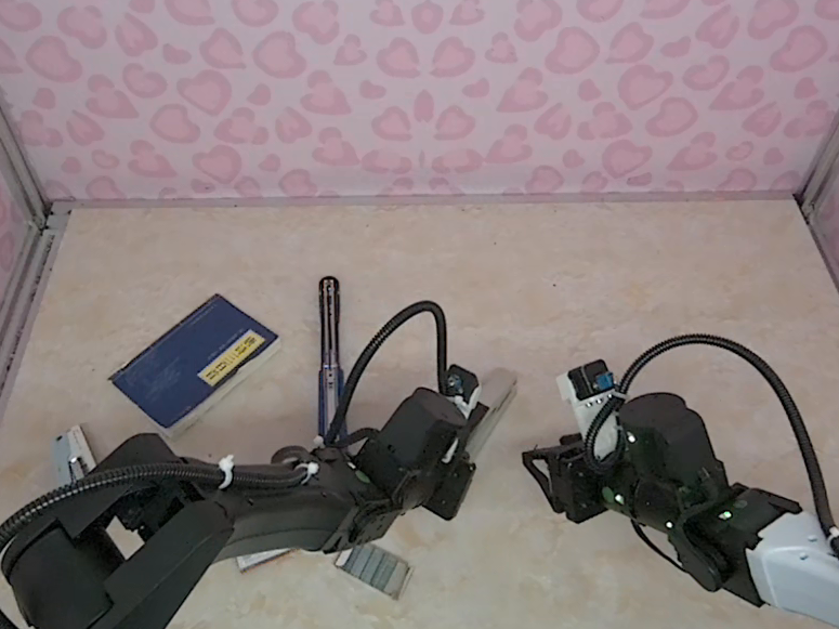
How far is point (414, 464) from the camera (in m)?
0.727
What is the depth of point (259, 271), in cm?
114.8
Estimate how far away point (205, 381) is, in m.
1.009
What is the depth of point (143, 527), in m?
0.525
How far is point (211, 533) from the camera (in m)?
0.480
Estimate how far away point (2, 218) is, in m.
1.182
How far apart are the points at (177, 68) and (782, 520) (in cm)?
87.3
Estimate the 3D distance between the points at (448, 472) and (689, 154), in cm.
66.9
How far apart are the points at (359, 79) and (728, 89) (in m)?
0.510
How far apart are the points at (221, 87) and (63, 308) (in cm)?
37.3
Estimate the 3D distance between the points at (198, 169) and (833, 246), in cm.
96.8
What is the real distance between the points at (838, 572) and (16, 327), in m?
0.994
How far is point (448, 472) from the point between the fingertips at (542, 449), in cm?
12.2
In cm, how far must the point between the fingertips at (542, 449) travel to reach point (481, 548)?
13.0
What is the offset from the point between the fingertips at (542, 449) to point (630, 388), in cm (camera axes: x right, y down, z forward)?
6.0, -8.4, -11.5
